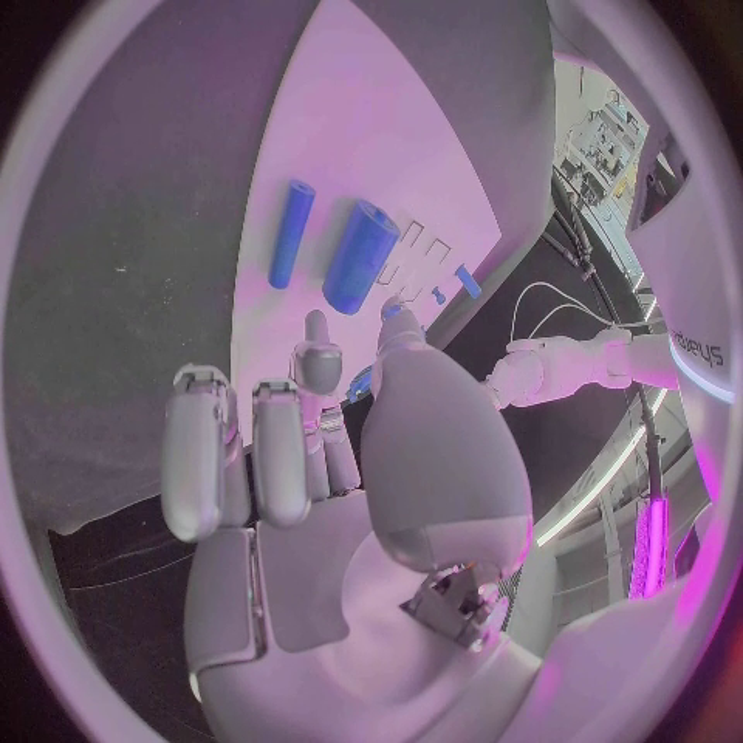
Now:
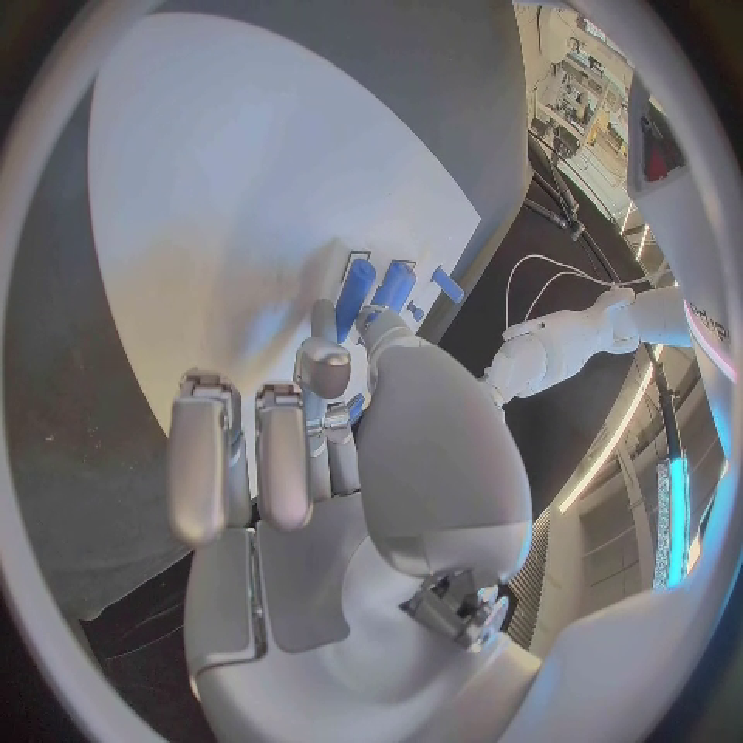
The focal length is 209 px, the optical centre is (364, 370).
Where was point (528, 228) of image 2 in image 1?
[543, 259]
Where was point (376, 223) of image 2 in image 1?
[429, 208]
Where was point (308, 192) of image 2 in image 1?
[397, 168]
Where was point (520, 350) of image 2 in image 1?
[521, 361]
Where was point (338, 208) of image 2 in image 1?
[410, 187]
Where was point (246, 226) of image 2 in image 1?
[358, 173]
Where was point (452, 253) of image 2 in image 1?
[474, 256]
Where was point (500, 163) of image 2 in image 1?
[524, 191]
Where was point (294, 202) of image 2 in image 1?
[388, 171]
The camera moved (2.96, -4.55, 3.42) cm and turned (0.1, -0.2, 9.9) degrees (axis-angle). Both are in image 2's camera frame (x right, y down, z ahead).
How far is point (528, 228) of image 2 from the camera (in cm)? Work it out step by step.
Match in image 1: (543, 259)
Lens distortion: too large to triangulate
Estimated depth: about 49.4 cm
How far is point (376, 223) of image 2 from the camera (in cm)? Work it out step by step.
Match in image 1: (429, 208)
Lens distortion: too large to triangulate
Estimated depth: about 12.7 cm
